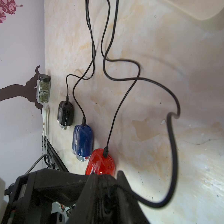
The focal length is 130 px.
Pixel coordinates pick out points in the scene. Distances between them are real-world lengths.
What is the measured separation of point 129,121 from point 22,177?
150 millimetres

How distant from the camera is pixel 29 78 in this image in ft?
1.918

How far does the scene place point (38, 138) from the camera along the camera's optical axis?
669 mm

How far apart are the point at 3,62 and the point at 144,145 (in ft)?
2.141

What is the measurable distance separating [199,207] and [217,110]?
0.094 meters

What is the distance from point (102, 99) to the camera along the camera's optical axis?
0.245 m

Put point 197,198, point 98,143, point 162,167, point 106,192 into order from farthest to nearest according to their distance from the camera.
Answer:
1. point 98,143
2. point 162,167
3. point 197,198
4. point 106,192

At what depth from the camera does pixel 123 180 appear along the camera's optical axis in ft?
0.273

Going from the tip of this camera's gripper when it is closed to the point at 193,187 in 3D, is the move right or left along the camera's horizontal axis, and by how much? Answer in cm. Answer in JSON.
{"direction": "right", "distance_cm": 8.8}

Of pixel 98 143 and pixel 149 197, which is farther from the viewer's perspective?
pixel 98 143

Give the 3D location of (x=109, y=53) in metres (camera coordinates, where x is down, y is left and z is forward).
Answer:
(-0.098, 0.006, 0.220)

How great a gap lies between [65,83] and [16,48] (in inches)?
14.28

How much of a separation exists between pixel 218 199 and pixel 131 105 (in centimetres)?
13.0

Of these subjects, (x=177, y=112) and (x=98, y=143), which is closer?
(x=177, y=112)

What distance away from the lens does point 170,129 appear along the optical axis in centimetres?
15.0

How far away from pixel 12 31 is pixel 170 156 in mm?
712

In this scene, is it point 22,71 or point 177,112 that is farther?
point 22,71

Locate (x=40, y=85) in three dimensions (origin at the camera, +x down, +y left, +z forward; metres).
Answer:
(-0.097, 0.282, 0.478)

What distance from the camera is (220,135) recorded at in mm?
118

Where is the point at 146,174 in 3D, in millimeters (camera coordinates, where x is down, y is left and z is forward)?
(81, -47, 181)

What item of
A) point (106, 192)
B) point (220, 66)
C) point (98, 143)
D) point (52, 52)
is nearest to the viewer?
point (106, 192)

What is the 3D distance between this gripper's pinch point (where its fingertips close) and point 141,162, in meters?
0.101

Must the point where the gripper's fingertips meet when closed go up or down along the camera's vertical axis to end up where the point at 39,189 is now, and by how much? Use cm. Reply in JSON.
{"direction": "down", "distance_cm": 2.6}

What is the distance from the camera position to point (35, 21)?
547 mm

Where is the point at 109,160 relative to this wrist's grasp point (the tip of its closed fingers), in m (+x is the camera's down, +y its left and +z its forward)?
(0.031, 0.001, 0.125)

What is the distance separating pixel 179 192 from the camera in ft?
0.487

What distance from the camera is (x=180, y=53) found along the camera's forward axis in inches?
5.35
